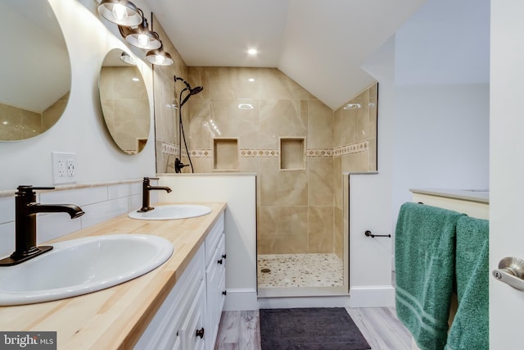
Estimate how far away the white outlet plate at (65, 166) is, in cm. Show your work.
Opposite edges: (64, 152), (64, 184)
Actual size ~ 12.9 cm
Size in pixels = 184 - 152 = 32 px
Focal length ~ 210 px
Distance = focal length * actual size / size in pixels = 210 * 12.9 / 32 = 84.7 cm
